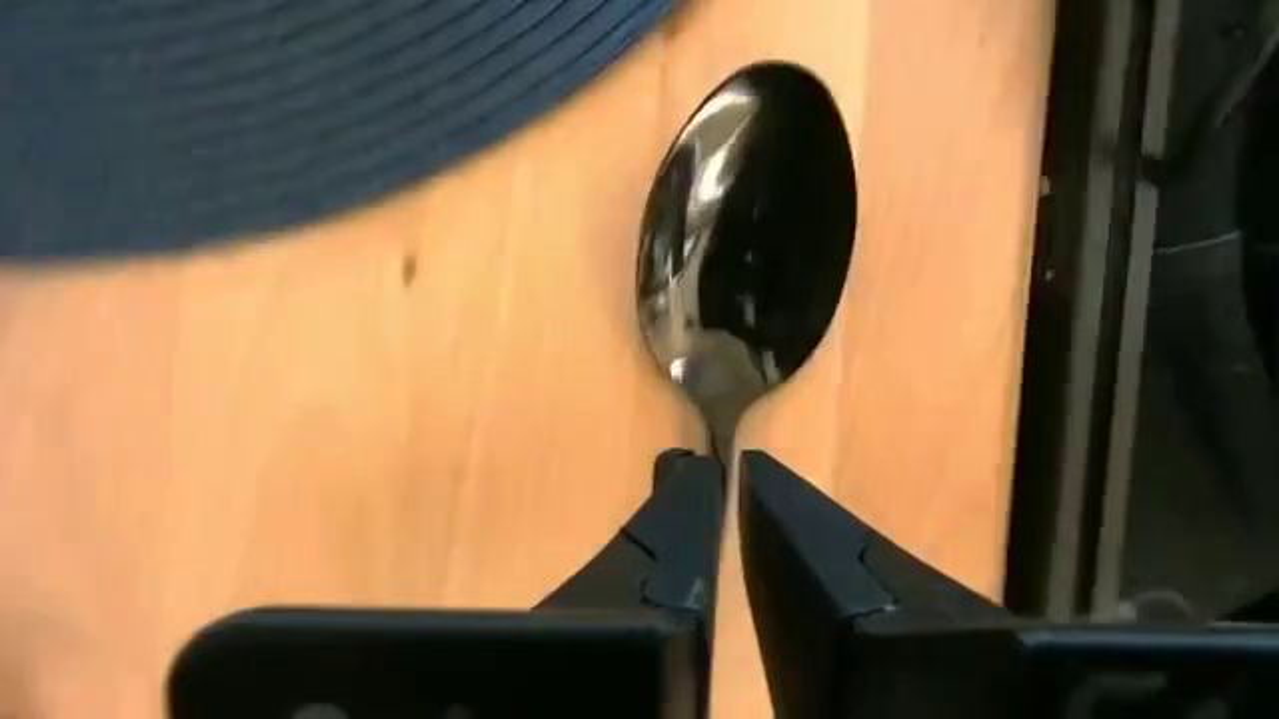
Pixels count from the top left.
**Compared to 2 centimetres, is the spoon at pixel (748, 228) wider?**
yes

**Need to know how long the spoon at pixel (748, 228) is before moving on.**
7.6 centimetres

